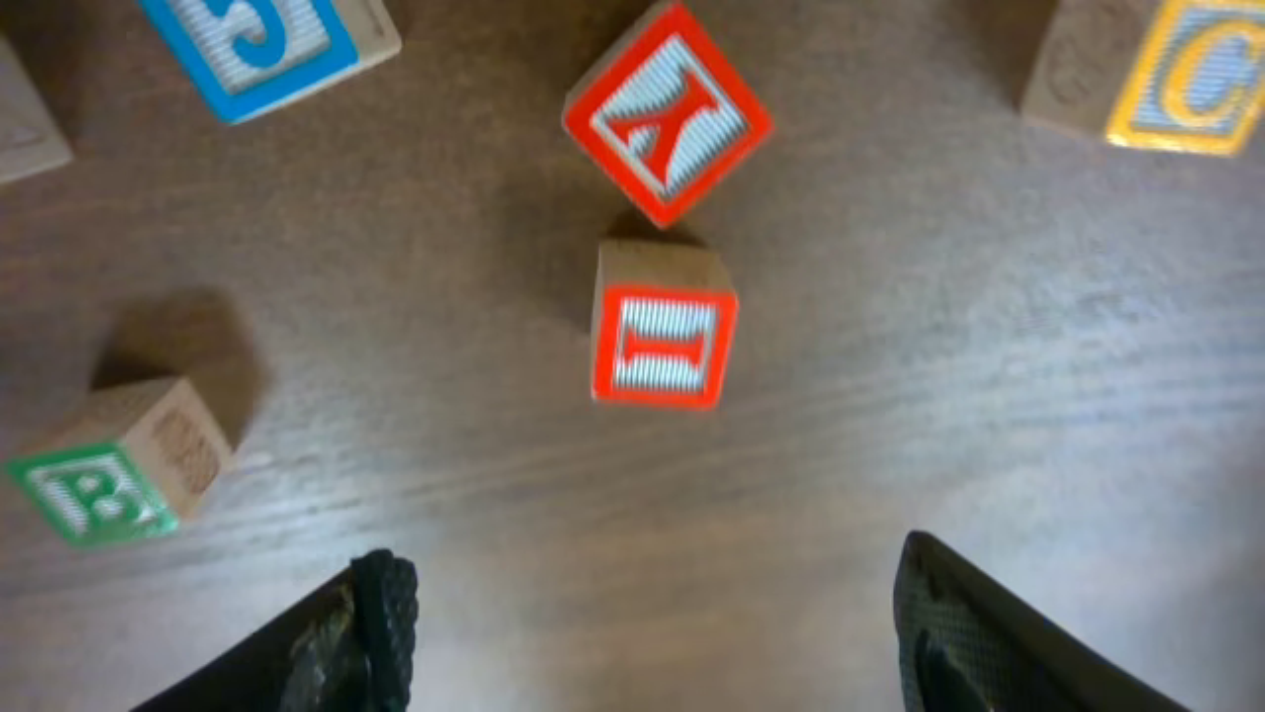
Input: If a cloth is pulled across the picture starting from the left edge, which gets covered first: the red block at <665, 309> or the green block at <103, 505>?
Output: The green block
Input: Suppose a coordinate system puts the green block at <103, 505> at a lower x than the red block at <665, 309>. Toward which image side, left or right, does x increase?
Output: Right
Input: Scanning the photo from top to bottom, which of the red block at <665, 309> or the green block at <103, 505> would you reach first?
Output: The red block
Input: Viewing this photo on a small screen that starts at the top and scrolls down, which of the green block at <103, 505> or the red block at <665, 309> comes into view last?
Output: The green block
